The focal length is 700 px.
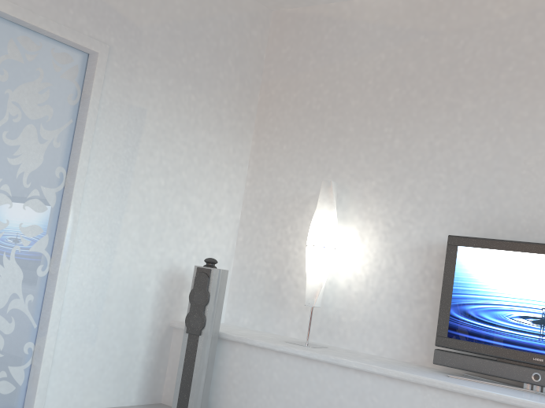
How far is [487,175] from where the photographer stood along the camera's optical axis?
488 cm

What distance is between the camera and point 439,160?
5120 millimetres

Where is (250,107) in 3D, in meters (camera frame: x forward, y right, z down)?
(6.21, -0.19, -0.86)

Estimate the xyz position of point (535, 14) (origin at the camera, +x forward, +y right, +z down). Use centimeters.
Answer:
(486, 185, -134)

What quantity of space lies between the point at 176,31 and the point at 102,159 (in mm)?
1228

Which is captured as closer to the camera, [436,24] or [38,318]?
[38,318]

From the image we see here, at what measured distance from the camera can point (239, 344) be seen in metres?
5.20

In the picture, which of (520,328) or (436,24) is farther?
(436,24)

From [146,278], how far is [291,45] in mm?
2412

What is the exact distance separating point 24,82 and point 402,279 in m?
2.95

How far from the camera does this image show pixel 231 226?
6.11 metres

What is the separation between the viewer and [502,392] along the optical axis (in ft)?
13.2

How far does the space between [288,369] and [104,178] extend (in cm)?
187

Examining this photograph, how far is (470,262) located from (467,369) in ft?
2.27

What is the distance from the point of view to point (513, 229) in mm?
4709

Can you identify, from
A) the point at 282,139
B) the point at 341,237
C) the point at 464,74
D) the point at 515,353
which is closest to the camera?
the point at 515,353

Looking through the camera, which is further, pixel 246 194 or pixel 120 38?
pixel 246 194

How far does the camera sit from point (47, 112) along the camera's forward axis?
4.70 meters

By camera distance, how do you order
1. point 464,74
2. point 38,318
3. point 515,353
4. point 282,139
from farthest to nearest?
point 282,139, point 464,74, point 38,318, point 515,353

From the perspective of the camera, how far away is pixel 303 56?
6063 mm

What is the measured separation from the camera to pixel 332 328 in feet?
17.8

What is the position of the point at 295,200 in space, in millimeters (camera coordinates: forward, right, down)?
(5852, 196, -33)

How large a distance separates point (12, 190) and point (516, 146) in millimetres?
3382
